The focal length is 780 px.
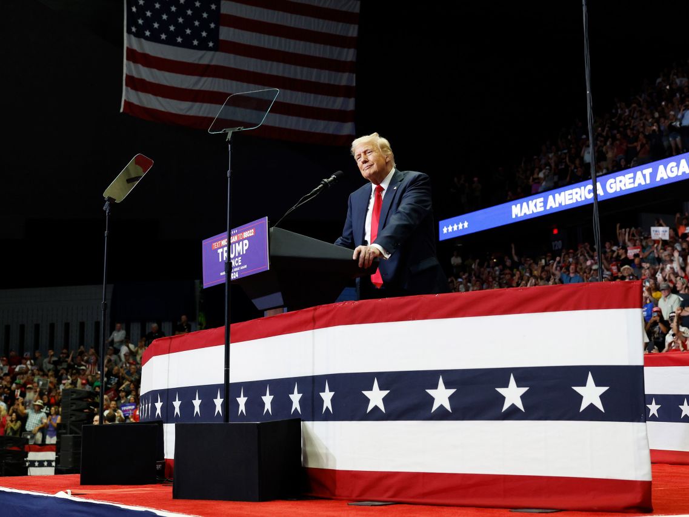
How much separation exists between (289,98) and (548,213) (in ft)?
19.2

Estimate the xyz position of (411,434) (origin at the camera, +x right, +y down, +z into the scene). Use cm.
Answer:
(27, 71, 316)

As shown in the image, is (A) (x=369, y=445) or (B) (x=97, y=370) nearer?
(A) (x=369, y=445)

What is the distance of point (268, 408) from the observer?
147 inches

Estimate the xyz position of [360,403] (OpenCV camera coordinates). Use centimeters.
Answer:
(7, 62, 331)

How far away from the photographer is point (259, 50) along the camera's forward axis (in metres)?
16.1

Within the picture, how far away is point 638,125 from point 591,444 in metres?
13.8

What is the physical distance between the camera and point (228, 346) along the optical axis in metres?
3.48

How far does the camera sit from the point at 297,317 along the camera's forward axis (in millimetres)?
3647

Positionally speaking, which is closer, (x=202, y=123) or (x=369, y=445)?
(x=369, y=445)

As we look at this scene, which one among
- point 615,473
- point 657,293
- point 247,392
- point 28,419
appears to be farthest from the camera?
point 28,419

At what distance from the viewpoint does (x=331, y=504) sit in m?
3.11

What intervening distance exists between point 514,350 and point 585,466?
0.48m

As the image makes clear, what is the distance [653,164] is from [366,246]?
11.7 metres

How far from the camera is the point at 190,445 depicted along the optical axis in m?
3.35

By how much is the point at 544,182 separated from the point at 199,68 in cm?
753

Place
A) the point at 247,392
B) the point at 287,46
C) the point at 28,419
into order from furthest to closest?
the point at 287,46, the point at 28,419, the point at 247,392

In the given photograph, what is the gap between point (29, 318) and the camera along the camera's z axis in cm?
2041

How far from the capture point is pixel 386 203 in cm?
388

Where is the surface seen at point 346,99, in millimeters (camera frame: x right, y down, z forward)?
(51, -3461, 16895)

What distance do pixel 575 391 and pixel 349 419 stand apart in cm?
97

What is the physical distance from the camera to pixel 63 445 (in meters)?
7.62

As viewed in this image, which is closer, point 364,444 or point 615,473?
point 615,473
